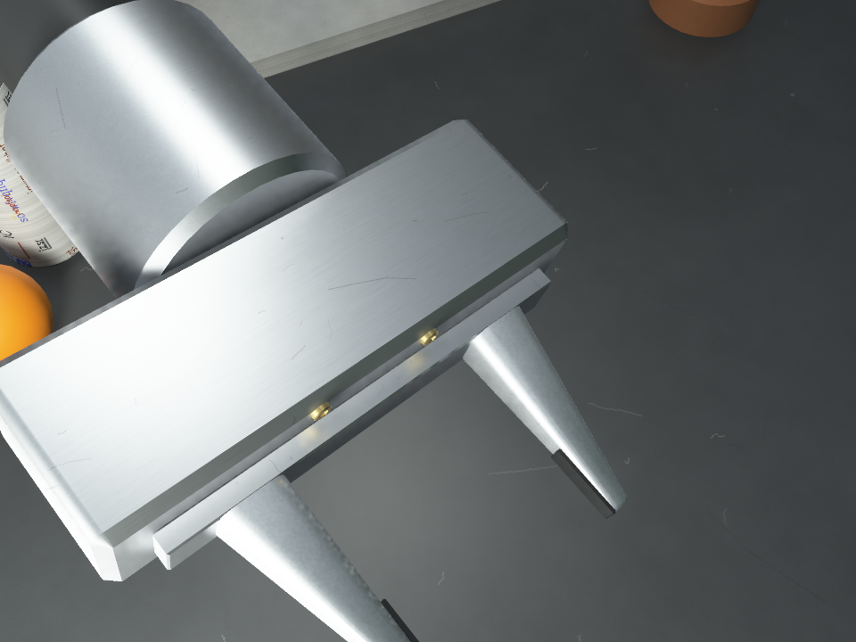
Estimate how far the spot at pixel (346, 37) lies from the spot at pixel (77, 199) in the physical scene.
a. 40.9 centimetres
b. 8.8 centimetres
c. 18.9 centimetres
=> a
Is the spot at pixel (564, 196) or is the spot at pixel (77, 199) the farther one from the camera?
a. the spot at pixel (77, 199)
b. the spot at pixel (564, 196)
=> b
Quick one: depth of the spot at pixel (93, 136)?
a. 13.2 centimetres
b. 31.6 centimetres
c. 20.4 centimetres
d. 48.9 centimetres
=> c
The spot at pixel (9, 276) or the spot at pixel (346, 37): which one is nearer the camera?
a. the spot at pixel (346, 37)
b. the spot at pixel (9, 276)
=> b
